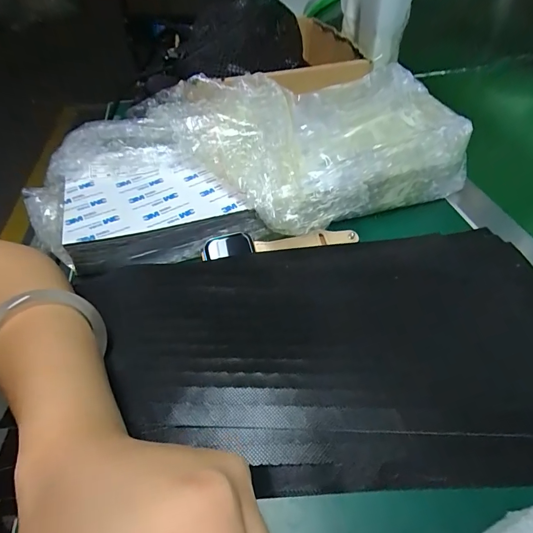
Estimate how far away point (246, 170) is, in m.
0.30
